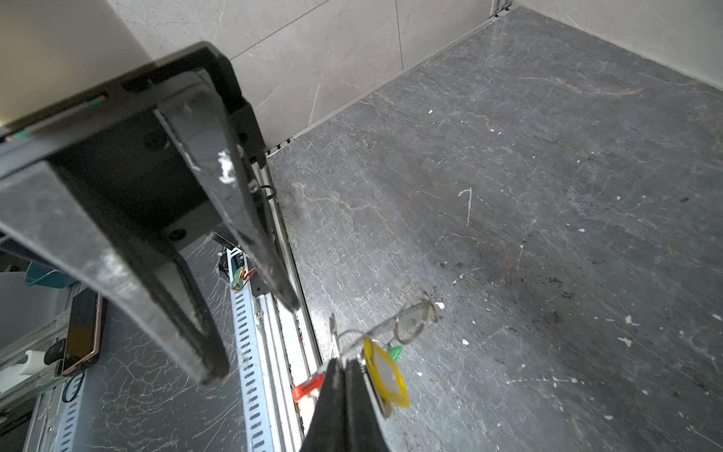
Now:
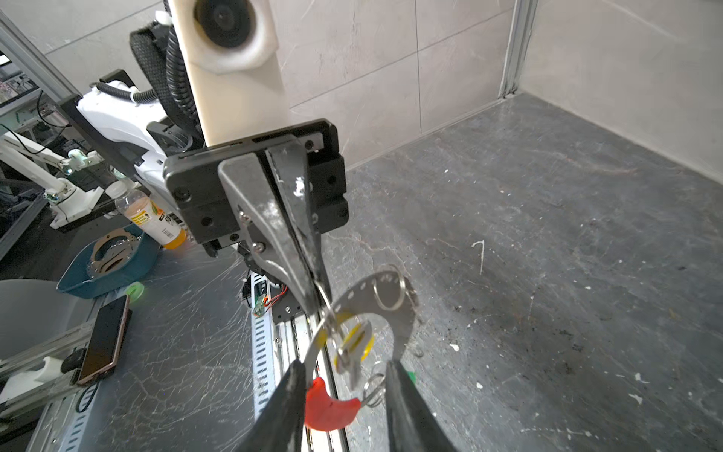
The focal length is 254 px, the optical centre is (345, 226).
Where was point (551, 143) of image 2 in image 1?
[548, 67]
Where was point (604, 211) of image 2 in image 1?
[605, 142]
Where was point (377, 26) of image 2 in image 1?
out of view
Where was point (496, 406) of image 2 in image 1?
[482, 360]
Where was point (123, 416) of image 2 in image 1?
[113, 400]
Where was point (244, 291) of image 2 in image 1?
[220, 266]
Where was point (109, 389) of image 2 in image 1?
[96, 376]
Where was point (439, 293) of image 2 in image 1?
[423, 250]
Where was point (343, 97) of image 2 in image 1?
[307, 31]
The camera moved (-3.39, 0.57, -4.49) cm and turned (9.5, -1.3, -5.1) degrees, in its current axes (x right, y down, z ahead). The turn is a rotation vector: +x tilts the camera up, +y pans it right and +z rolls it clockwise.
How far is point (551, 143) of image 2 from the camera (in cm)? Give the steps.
Match in image 1: (548, 67)
Lens distortion: small, but non-square pixels can throw off triangulation
Depth: about 57.3 cm
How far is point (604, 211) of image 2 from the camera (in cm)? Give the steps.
Match in image 1: (605, 142)
Lens distortion: small
Corrected for the turn = (605, 142) rotated by (-9.5, 1.3, 5.1) degrees = (613, 208)
Disparity in x = 613 - 604 = 9 px, too small to triangulate
Depth: about 44.5 cm
